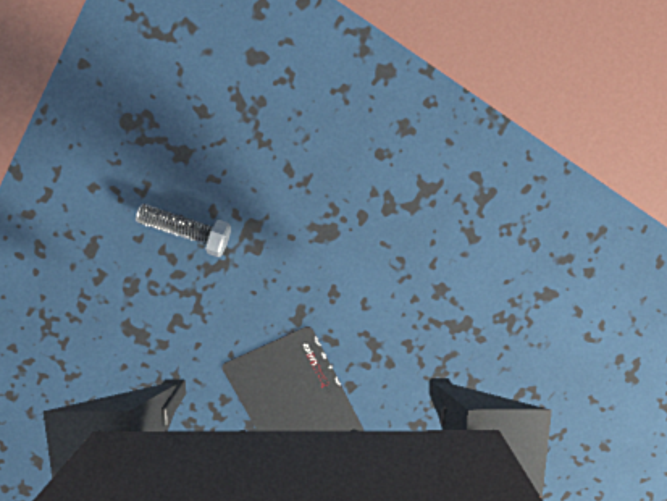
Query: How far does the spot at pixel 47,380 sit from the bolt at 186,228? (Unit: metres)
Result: 0.120 metres.
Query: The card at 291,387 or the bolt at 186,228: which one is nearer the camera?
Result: The bolt.
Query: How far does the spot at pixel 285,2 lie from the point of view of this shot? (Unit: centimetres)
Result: 19.3 centimetres.
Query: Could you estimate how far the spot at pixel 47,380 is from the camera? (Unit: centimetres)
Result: 23.3 centimetres.
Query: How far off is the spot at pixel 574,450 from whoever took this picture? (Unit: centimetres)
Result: 25.1 centimetres.
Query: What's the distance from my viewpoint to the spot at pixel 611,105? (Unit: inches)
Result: 8.2 inches.
